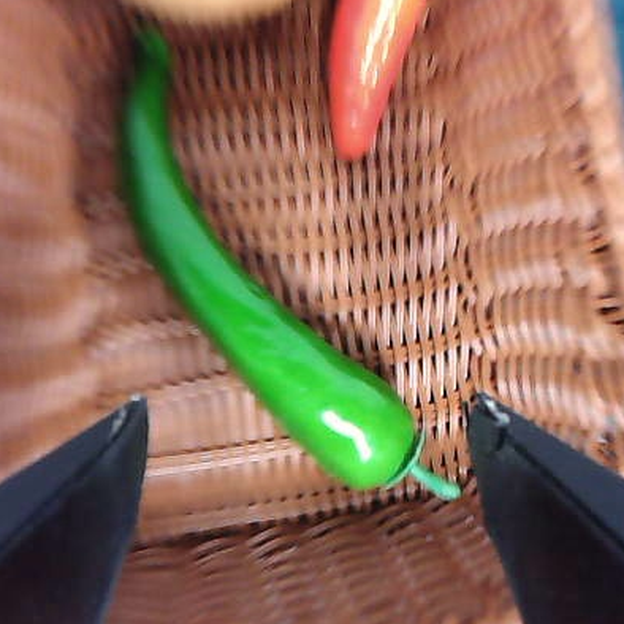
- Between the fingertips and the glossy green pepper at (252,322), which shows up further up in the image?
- In the image, the glossy green pepper at (252,322) appears further up.
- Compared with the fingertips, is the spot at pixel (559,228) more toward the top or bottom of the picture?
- The spot at pixel (559,228) is closer to the top edge than the fingertips.
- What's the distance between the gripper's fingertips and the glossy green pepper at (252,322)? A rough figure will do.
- I'd put it at 0.09 metres.
